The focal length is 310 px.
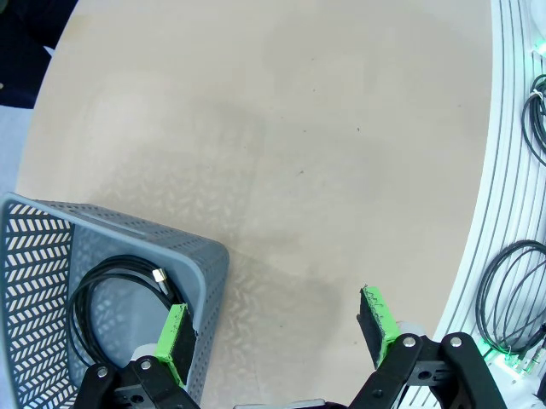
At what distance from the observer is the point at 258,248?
1.060 ft

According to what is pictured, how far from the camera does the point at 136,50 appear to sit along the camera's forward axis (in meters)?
0.322

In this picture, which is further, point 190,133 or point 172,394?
point 190,133

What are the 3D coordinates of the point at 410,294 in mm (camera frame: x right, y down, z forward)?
(156, 97, 316)

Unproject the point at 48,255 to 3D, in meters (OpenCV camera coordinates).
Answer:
(-0.259, 0.054, 0.288)

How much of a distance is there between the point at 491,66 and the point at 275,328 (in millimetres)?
426

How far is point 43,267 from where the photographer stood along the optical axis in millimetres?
282

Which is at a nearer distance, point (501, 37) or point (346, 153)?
point (346, 153)

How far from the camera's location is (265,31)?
1.027 feet

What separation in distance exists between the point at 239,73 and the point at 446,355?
12.60 inches

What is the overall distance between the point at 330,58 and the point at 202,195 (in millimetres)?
207

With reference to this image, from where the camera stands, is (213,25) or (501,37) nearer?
(213,25)

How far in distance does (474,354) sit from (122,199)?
1.156 ft

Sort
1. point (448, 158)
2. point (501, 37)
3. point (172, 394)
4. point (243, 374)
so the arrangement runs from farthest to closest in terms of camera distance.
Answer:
point (501, 37) > point (243, 374) > point (448, 158) > point (172, 394)

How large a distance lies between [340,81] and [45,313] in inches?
17.47

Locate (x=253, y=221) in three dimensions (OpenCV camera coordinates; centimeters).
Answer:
(-1.9, 1.4, 32.2)

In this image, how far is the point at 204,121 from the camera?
32.1 centimetres

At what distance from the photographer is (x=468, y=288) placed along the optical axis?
45.4cm

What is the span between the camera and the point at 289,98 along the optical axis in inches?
12.41

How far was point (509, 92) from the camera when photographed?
0.432 metres

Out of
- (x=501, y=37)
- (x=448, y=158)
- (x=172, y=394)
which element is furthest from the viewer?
(x=501, y=37)

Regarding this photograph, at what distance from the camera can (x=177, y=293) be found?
12.58 inches

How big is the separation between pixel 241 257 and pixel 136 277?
0.393 feet
